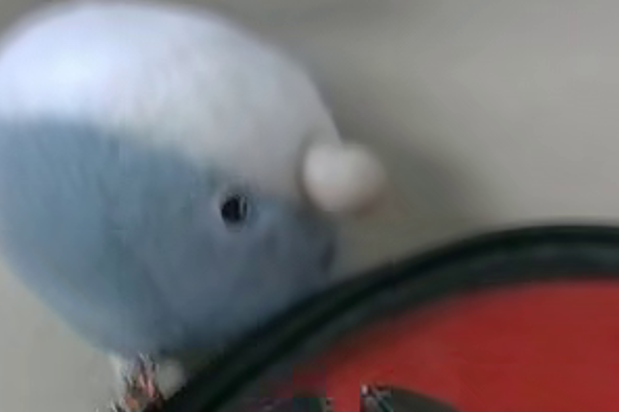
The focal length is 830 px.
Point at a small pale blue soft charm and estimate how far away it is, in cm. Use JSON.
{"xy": [164, 172], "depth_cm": 15.0}
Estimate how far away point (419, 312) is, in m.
0.151
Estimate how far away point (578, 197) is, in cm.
19.1
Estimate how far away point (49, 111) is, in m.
0.151
